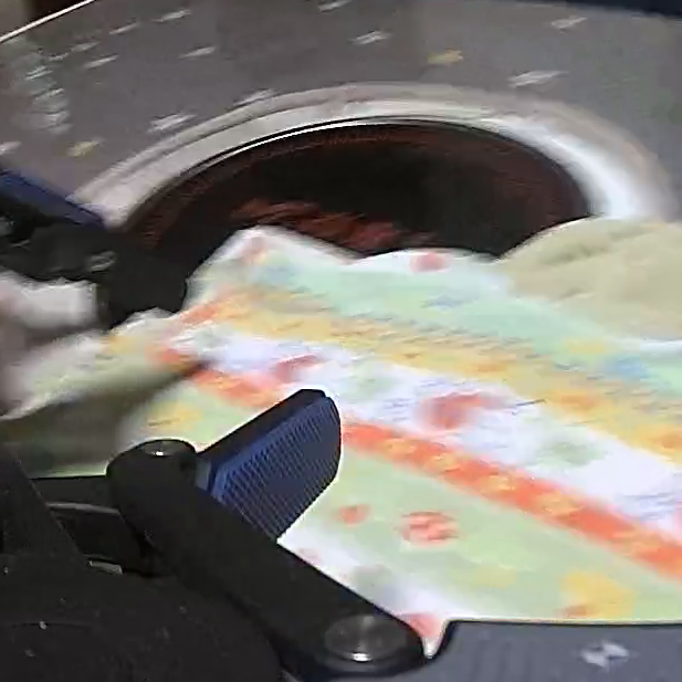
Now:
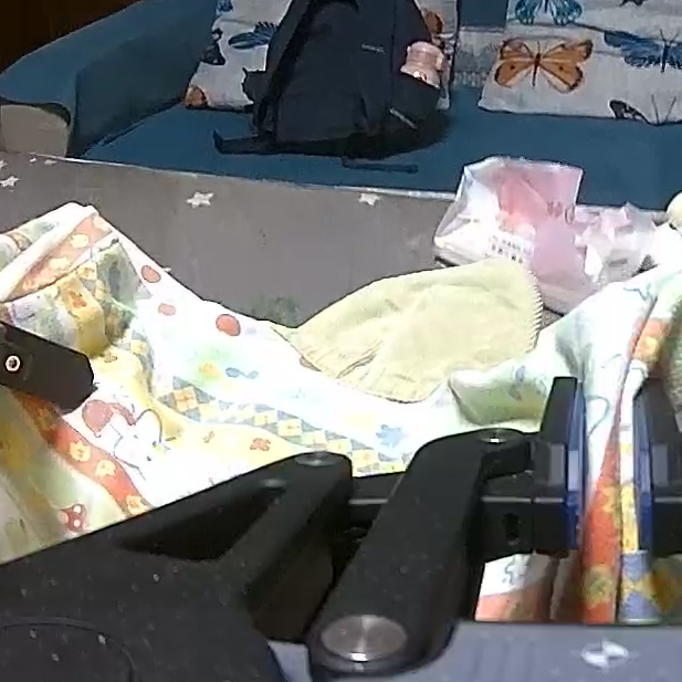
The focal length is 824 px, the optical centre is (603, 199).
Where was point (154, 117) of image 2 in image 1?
hidden
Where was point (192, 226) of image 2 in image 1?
[565, 44]
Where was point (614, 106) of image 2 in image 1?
out of view
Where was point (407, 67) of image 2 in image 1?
out of view
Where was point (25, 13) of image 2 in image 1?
out of view
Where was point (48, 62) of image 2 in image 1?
out of view
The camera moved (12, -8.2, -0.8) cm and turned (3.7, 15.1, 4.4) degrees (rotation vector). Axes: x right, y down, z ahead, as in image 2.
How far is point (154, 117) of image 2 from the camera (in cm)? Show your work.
In image 1: hidden, so can't triangulate
Depth ~ 156.3 cm
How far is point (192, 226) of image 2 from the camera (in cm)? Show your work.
In image 1: (565, 44)
Lens distortion: too large to triangulate
Depth ~ 54.4 cm
